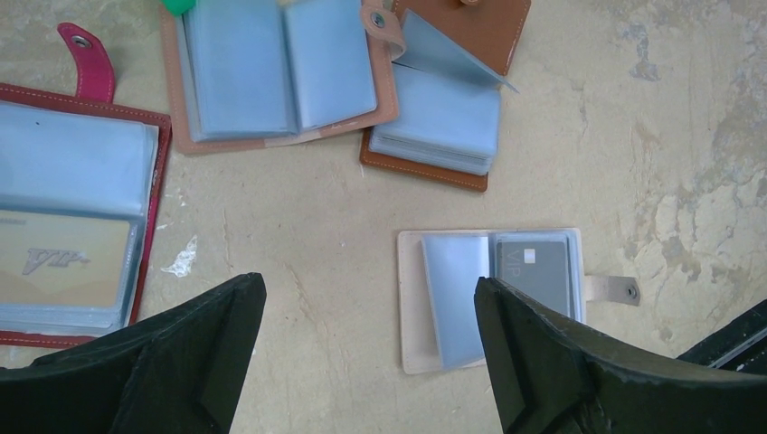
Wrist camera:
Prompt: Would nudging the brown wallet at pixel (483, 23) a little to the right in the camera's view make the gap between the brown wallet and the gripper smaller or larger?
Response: larger

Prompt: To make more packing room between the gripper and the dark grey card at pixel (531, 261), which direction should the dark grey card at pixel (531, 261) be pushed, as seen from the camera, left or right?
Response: right

